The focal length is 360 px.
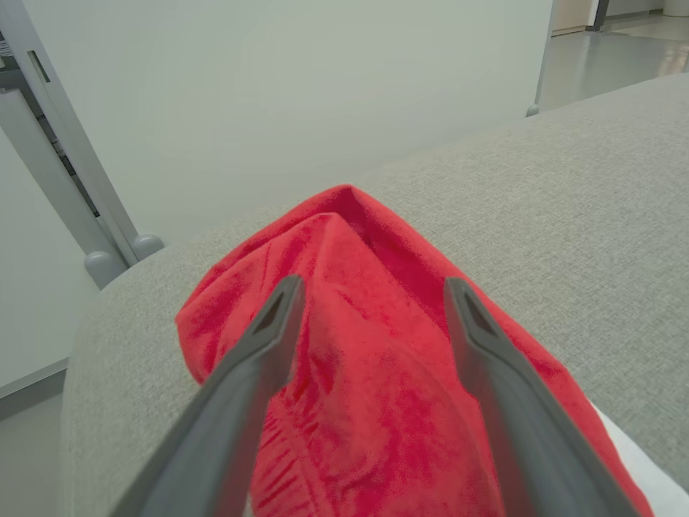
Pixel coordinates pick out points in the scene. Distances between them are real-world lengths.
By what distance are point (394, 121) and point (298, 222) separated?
615 millimetres

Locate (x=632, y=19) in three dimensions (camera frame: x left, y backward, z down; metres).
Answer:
(-2.938, -3.385, -2.448)

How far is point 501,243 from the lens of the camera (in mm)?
243

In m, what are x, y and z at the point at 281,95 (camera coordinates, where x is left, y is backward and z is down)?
(0.100, -0.572, -0.259)

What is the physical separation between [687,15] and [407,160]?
4893 mm

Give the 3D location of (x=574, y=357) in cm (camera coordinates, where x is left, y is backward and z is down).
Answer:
(-11.2, -16.8, 4.9)

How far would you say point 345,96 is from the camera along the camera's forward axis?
0.63m

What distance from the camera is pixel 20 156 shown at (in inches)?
17.78

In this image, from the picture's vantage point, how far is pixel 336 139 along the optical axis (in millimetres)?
657

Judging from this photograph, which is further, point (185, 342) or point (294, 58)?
point (294, 58)

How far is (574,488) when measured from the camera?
0.169 ft

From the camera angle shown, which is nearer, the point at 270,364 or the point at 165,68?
the point at 270,364

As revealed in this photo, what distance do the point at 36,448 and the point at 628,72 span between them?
305.6 centimetres

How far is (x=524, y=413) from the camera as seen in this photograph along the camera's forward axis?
6.3cm

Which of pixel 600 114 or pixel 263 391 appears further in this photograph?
pixel 600 114

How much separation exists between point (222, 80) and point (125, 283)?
35.7 centimetres

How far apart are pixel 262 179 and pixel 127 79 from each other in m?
0.23

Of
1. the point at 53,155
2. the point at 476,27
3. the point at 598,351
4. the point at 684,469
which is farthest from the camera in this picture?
the point at 476,27

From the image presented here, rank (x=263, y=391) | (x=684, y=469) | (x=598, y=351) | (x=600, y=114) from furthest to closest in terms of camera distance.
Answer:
1. (x=600, y=114)
2. (x=598, y=351)
3. (x=684, y=469)
4. (x=263, y=391)

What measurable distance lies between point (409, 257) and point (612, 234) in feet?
0.60

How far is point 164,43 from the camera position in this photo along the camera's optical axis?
1.530ft

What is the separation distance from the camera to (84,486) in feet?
0.58

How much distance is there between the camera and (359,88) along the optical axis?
63.0 centimetres
